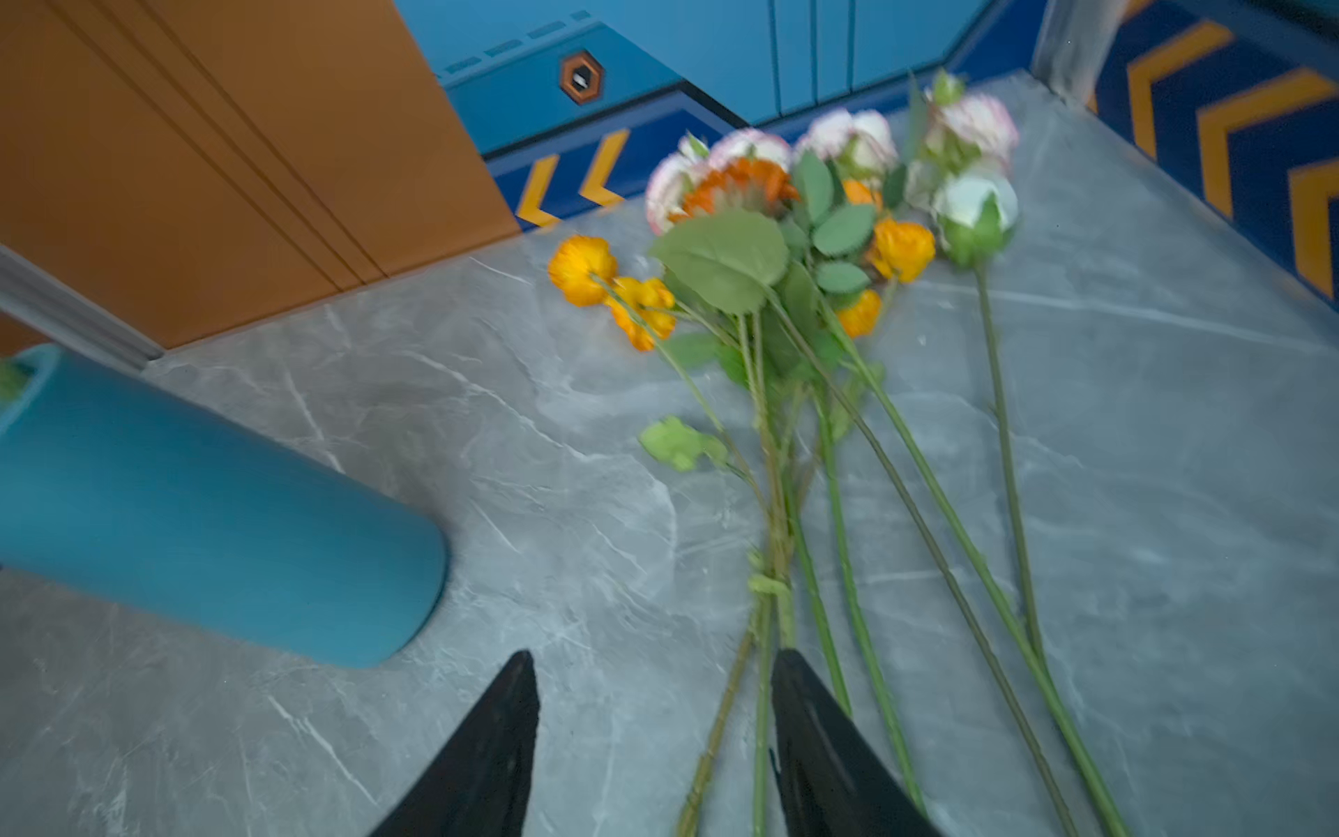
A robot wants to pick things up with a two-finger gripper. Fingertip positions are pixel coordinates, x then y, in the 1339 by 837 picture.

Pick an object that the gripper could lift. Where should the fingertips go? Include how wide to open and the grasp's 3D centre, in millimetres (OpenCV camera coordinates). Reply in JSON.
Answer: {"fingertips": [[640, 469], [736, 442]], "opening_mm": 67, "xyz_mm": [23, 33, 319]}

